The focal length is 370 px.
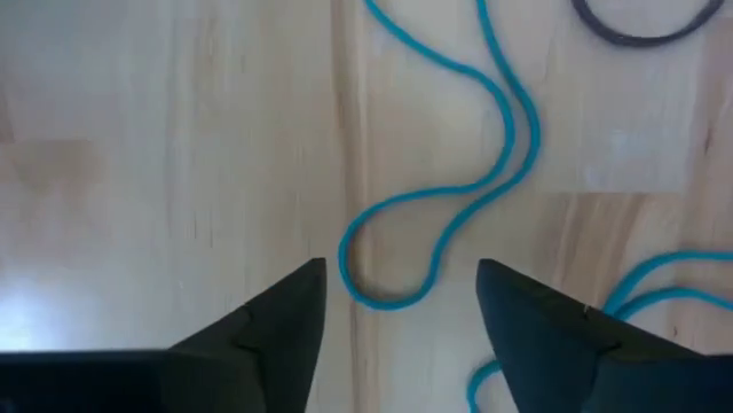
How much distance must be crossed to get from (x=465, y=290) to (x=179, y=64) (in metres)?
0.112

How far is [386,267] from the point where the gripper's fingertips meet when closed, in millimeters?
10

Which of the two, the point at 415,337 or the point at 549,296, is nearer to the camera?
the point at 549,296

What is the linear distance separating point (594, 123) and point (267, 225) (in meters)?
0.103

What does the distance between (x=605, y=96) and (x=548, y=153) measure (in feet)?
0.072

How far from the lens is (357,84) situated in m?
0.109

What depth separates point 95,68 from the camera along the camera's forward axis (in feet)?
0.369

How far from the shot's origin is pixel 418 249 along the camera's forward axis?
4.60 inches

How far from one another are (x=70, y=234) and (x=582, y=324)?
150 millimetres

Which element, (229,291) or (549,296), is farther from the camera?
(229,291)

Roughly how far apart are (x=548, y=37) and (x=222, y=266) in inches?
4.76

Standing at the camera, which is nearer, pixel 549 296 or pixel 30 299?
pixel 549 296

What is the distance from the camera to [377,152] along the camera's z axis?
0.368 feet

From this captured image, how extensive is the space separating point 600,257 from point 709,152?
0.042 meters

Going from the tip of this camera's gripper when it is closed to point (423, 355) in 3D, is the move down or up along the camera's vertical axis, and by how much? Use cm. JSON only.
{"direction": "down", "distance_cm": 2.9}

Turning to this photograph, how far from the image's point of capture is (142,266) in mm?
123

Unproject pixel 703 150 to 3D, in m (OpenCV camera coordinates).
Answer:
(0.097, -0.017, 0.107)

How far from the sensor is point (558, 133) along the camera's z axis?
0.356ft

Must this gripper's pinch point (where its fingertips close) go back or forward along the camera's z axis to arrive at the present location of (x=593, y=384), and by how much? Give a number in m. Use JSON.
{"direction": "back", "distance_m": 0.050}

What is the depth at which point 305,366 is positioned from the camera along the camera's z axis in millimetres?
83

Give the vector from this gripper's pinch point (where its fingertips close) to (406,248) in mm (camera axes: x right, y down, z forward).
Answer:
(1, -7, 7)

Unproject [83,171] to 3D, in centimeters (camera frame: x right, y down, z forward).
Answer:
(-9.3, -1.3, 11.9)

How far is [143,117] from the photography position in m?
0.114

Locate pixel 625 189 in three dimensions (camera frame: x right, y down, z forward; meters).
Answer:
(0.077, -0.006, 0.110)

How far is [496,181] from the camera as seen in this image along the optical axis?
0.367 ft
